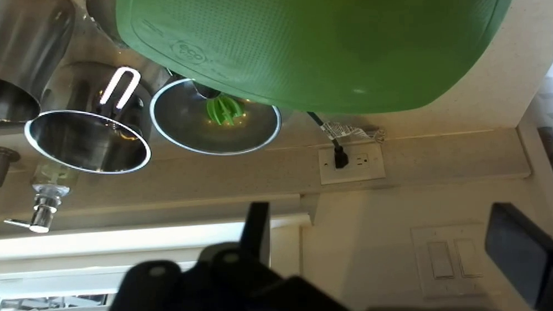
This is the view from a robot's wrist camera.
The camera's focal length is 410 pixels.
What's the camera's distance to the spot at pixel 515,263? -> About 133 mm
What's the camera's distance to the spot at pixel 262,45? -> About 286 mm
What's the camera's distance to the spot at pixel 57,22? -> About 522 mm
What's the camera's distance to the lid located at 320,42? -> About 280 mm
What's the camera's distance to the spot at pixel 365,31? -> About 272 mm
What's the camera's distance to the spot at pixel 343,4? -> About 257 mm
